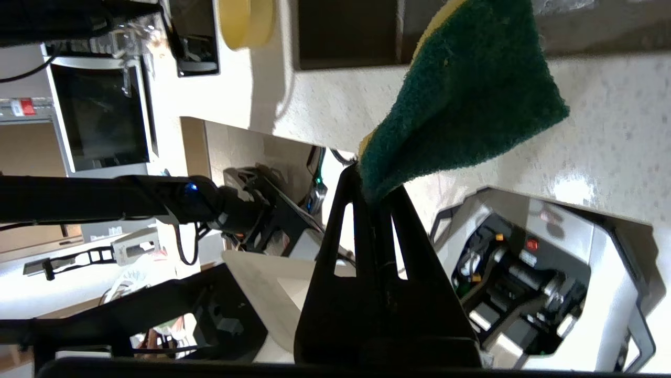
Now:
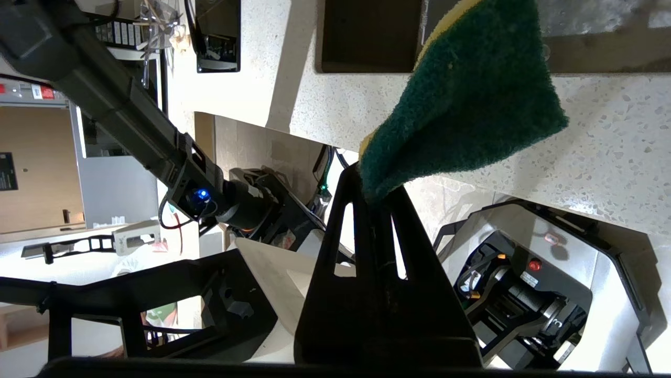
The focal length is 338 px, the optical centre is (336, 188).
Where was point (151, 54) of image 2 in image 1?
[130, 61]
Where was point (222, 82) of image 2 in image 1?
[203, 85]
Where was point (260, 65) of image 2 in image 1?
[239, 67]
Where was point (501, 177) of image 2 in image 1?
[486, 169]
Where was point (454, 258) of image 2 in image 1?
[453, 242]
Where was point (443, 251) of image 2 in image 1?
[441, 236]
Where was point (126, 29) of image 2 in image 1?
[102, 37]
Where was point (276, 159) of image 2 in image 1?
[269, 156]
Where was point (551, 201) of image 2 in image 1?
[537, 193]
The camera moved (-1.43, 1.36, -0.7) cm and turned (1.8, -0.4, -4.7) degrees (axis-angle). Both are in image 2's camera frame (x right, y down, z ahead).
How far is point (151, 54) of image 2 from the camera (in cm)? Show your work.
Same point in image 1: (130, 61)
Lens distortion: small
With the camera's turn undone = (130, 61) rotated by (-1.8, 0.4, 4.7) degrees = (146, 57)
Shift in x = 146 - 151 = -5 px, too small to triangulate
Estimated depth: about 117.5 cm
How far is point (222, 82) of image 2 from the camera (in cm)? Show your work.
Same point in image 1: (203, 85)
Lens distortion: small
With the camera's turn undone = (203, 85) rotated by (-1.8, 0.4, 4.7) degrees = (215, 86)
Shift in x = 215 - 222 = -7 px, too small to triangulate
Estimated depth: about 82.0 cm
